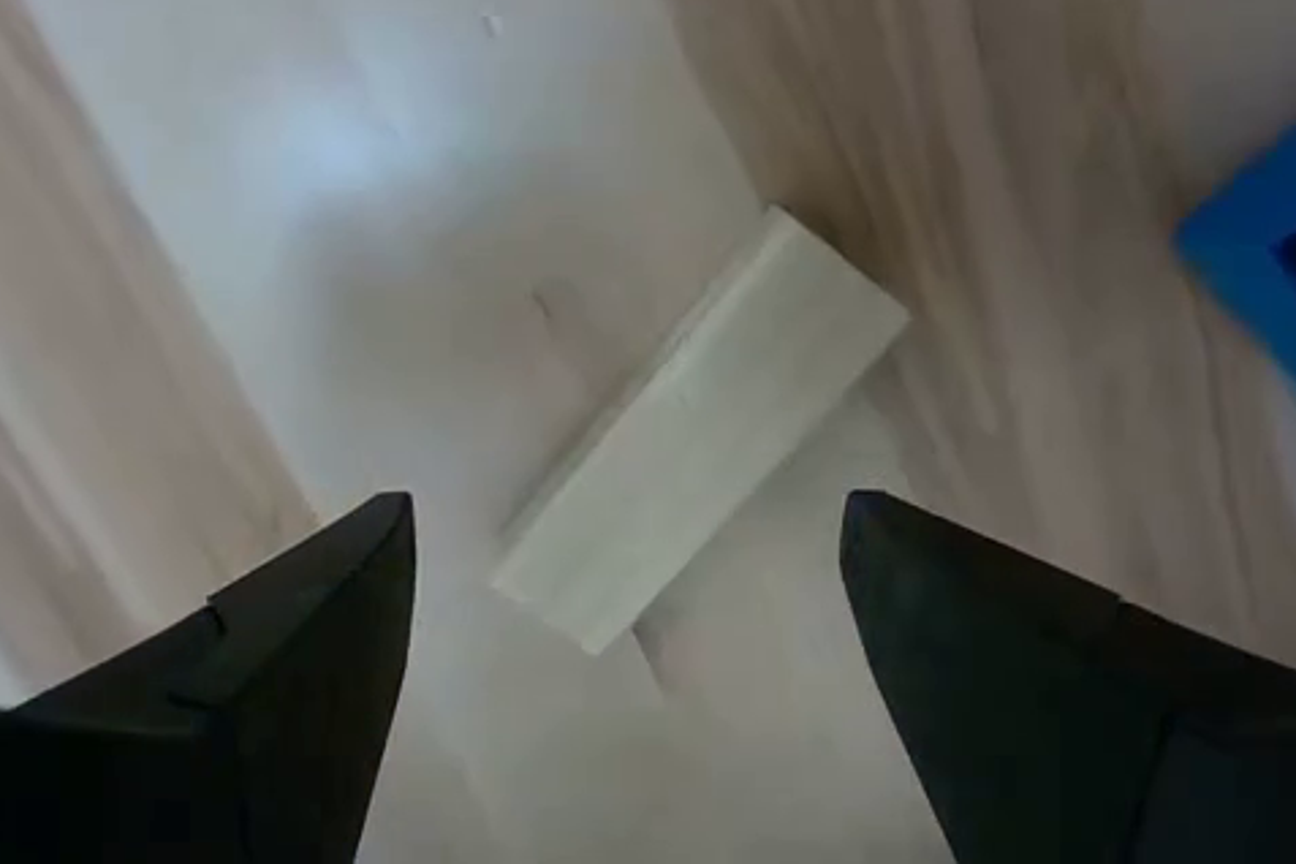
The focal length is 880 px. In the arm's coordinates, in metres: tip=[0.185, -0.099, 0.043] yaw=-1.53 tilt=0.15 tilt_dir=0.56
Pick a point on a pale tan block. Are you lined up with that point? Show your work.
Pale tan block: at (702, 430)
Where the gripper would land: (626, 447)
Gap right in the picture ≈ 0.012 m
Gap up in the picture ≈ 0.003 m
Picture right, in the arm's axes = (cos(yaw), sin(yaw)) = (cos(-1.53), sin(-1.53)) = (0.041, -0.999)
Picture up, in the arm's axes = (-sin(yaw), cos(yaw)) = (0.999, 0.041)
Move = gap right × picture right + gap up × picture up = 0.012 × (0.041, -0.999) + 0.003 × (0.999, 0.041) = (0.003, -0.012) m
New position = tip + move = (0.185, -0.099) + (0.003, -0.012) = (0.188, -0.111) m
Length of the move = √(0.003² + (-0.012)²) = 0.012 m
Lined up (within 0.02 m)? 0.012 < 0.02, so yes
